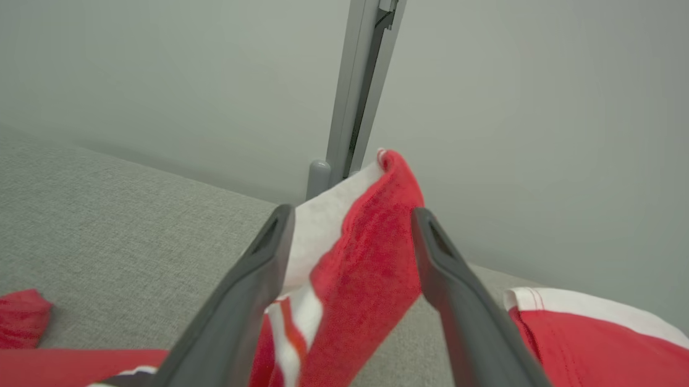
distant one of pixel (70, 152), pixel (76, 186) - Pixel (70, 152).
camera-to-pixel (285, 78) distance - 44.6 cm.
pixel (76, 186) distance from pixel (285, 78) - 28.9 cm.
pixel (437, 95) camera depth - 40.4 cm.
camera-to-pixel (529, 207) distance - 46.7 cm.
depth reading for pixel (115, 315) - 16.7 cm.
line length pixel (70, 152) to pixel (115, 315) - 20.5 cm.
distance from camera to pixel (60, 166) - 26.1 cm.
